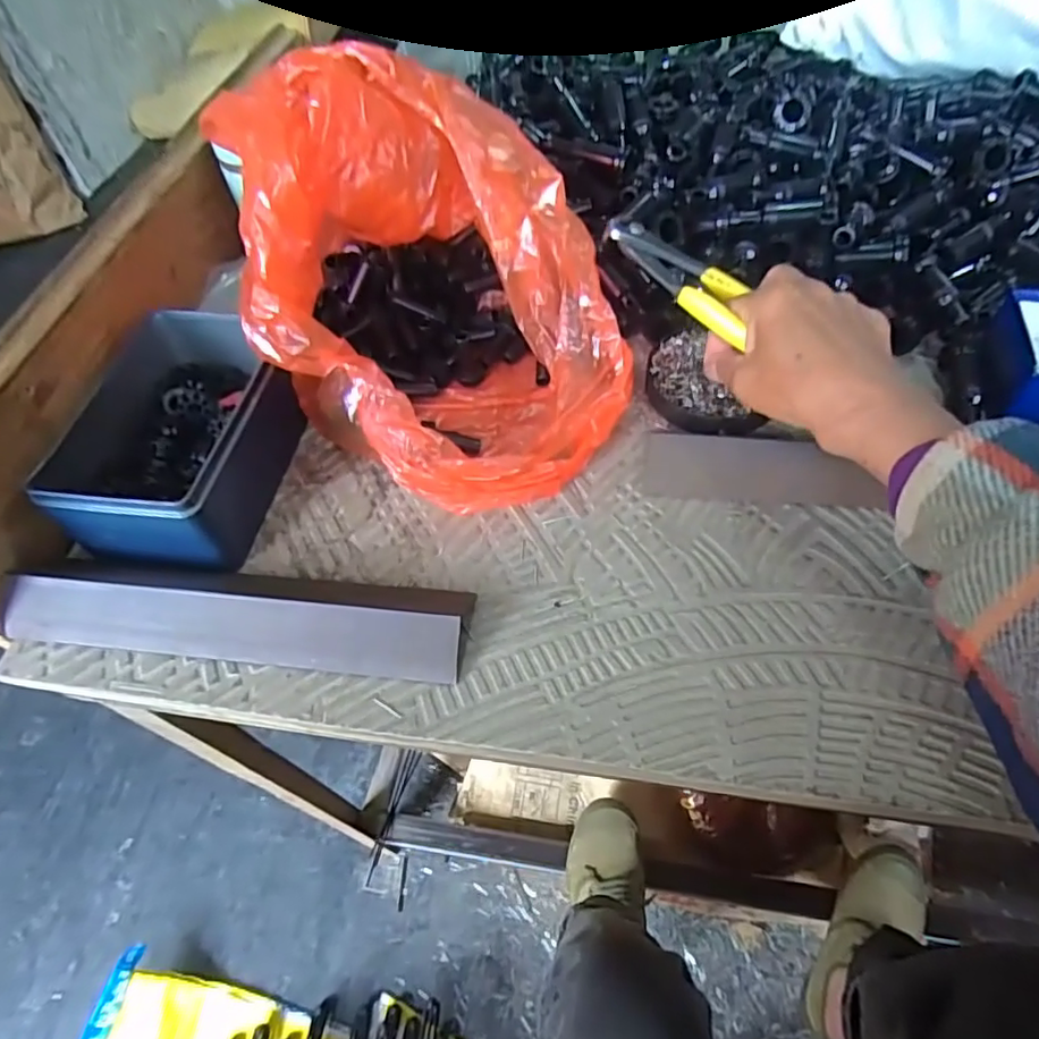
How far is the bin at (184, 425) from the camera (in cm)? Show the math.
Edge pixels: (237, 316), (77, 543)
Real size ≈ 15.8 cm
Size in the image = sqrt((237 - 77)^2 + (543 - 316)^2) = 278 px
Focal length ≈ 650 px
Depth = focal length * real size / size in the image = 650 * 15.8 / 278 = 36.9 cm
